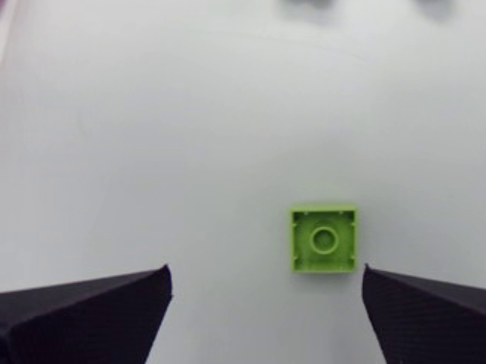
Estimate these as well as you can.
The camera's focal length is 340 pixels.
How wide must the gripper open to fit around the lime green duplo brick at 321,221? Answer in millimeters. Answer in JSON.
=> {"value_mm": 32}
